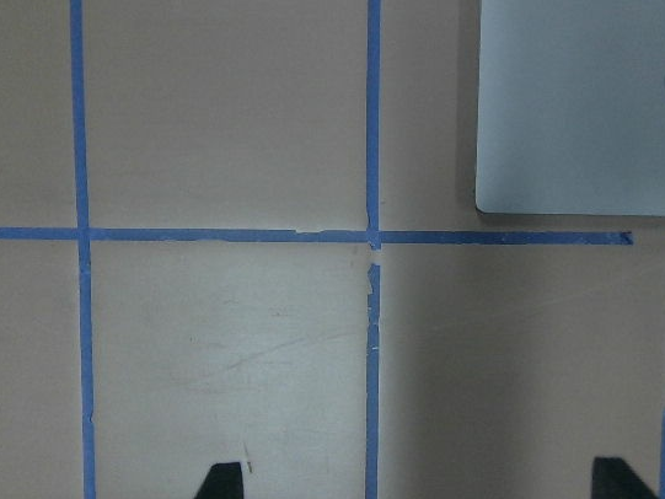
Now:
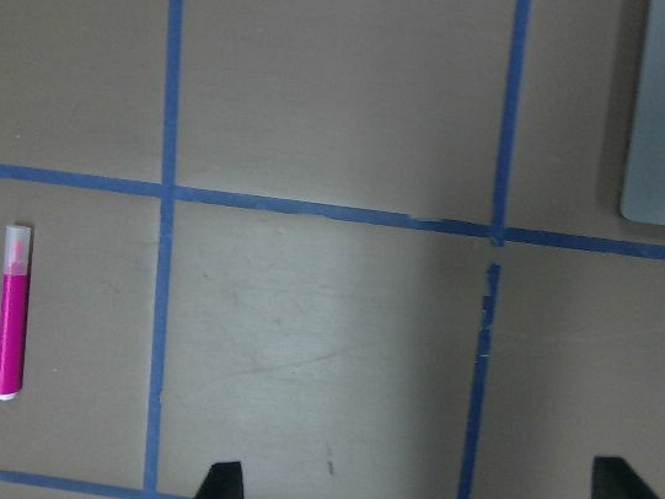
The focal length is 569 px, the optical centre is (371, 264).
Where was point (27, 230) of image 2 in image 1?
out of view
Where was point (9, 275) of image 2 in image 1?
out of view
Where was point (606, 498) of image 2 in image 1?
on the gripper
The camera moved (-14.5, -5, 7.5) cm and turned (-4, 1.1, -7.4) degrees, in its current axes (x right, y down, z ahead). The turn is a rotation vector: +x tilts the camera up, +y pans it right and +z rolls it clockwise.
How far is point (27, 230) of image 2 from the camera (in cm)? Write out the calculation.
Match in image 1: out of view, so can't triangulate
Depth by eye ≈ 40.3 cm
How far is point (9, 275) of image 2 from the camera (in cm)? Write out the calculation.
Match in image 1: out of view, so can't triangulate
Depth by eye ≈ 40.3 cm
